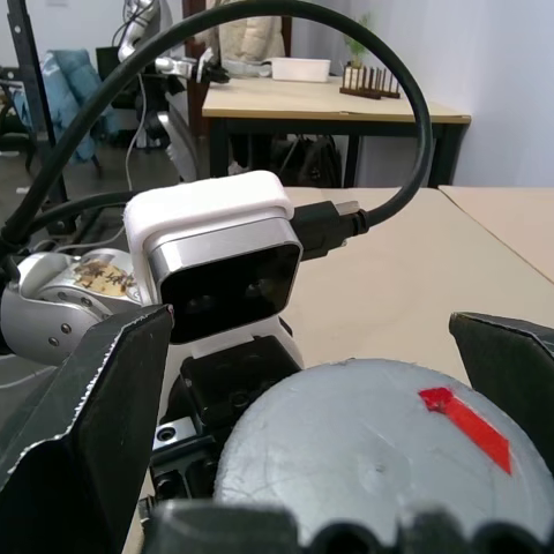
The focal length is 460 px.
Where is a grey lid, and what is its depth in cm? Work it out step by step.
Pixel: (376, 461)
Endpoints: (222, 455), (539, 455)
Size in the image = 539 - 222 = 317 px
Actual size ~ 4.6 cm
Depth = focal length * actual size / size in the image = 460 * 4.6 / 317 = 6.7 cm
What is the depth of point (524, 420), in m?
0.08
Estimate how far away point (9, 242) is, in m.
0.19
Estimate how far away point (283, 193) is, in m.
0.13
